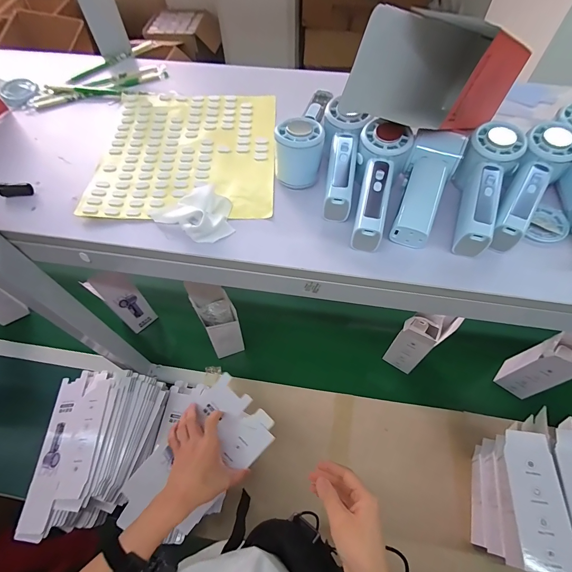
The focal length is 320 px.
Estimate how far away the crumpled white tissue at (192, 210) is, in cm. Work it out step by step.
Edge pixels: (150, 214), (229, 214)
True span: about 9.5 cm
Span in the image = 229 - 150 = 79 px
Distance = focal length * true span / span in the image = 320 * 9.5 / 79 = 38.5 cm
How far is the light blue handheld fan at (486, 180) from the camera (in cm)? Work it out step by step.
Edge pixels: (506, 123), (456, 255)
True span: about 15.9 cm
Span in the image = sqrt((506 - 456)^2 + (255 - 123)^2) = 141 px
Distance = focal length * true span / span in the image = 320 * 15.9 / 141 = 36.1 cm
